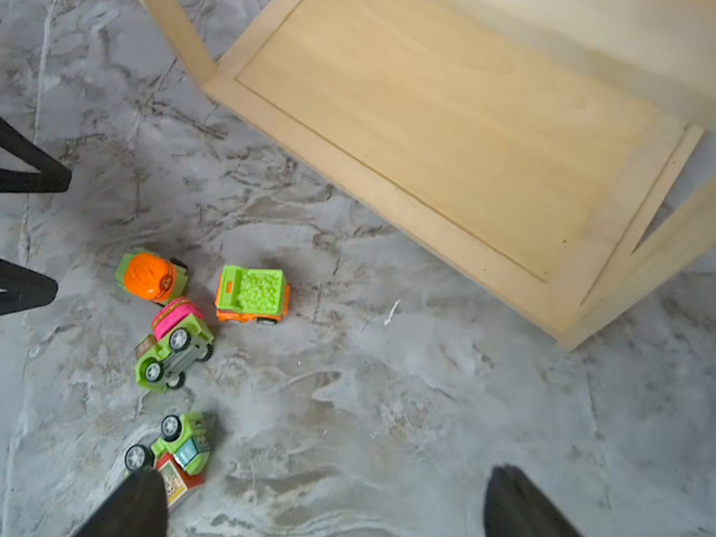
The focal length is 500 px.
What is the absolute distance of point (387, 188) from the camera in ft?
1.029

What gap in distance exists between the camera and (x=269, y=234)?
1.120 ft

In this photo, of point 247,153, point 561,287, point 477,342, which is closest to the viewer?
point 561,287

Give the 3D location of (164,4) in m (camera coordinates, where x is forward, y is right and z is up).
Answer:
(0.293, -0.122, 0.156)

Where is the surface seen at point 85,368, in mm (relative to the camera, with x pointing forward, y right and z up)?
(332, -183, -61)

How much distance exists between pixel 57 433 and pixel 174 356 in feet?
0.330

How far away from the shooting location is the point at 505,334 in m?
0.302

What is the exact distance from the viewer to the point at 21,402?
1.090 ft

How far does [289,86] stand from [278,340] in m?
0.167

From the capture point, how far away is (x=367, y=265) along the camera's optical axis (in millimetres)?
326

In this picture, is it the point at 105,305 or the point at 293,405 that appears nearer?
the point at 293,405

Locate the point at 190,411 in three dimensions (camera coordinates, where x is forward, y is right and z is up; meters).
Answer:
(0.315, -0.105, -0.081)

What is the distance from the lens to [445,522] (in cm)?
28.0

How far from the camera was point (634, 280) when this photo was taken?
180 mm

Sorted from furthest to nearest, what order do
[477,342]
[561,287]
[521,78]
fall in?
[521,78] → [477,342] → [561,287]

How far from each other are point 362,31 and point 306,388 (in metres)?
0.236

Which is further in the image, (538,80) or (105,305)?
(105,305)

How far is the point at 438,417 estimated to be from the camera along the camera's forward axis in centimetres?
29.4

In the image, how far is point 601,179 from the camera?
29.8 cm

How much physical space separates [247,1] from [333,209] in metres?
0.206

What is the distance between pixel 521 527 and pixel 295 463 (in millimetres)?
230

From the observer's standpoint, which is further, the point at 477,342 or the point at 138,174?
the point at 138,174

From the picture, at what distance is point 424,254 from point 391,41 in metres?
0.146
